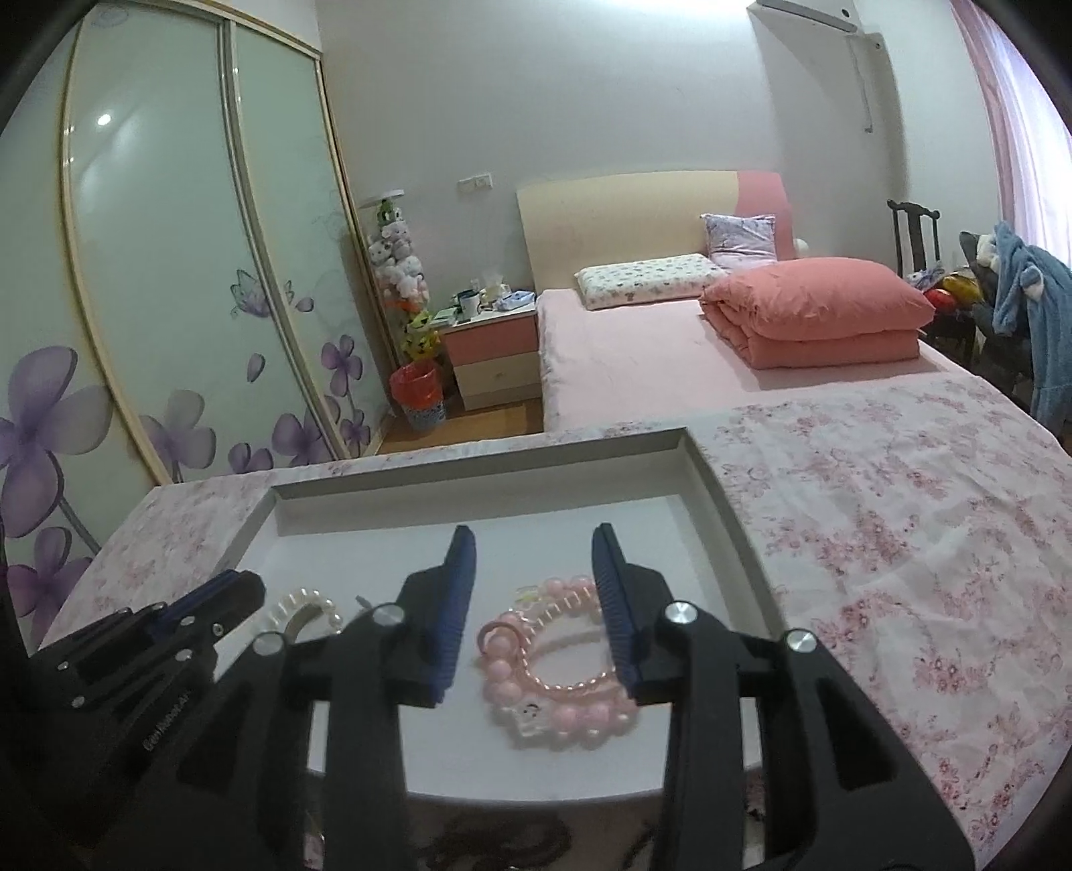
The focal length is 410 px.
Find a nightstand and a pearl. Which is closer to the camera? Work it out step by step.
Nightstand: at (493, 352), depth ~ 192.6 cm
Pearl: at (500, 669), depth ~ 16.3 cm
Depths: 16.3 < 192.6
Closer to the camera: pearl
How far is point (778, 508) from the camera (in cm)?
22.3
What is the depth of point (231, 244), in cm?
101.4
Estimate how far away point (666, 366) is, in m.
1.120
